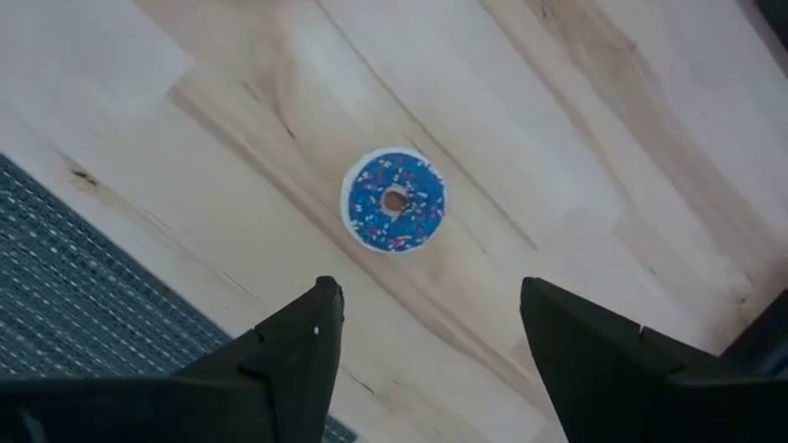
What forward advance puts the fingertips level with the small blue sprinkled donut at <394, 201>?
The small blue sprinkled donut at <394, 201> is 8 centimetres ahead.
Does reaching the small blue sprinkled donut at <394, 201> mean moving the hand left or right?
That's left.
